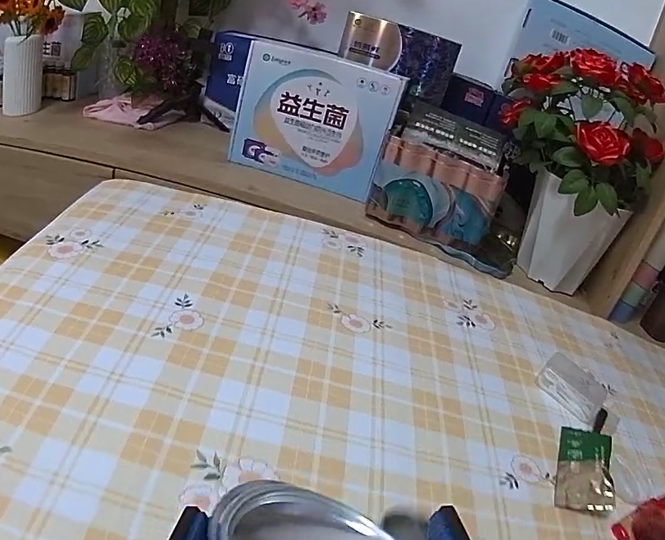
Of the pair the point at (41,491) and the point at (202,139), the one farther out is the point at (202,139).
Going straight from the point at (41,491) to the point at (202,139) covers 86.4 cm.
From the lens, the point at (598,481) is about 36.6 cm away.
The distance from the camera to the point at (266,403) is 37.8 cm.
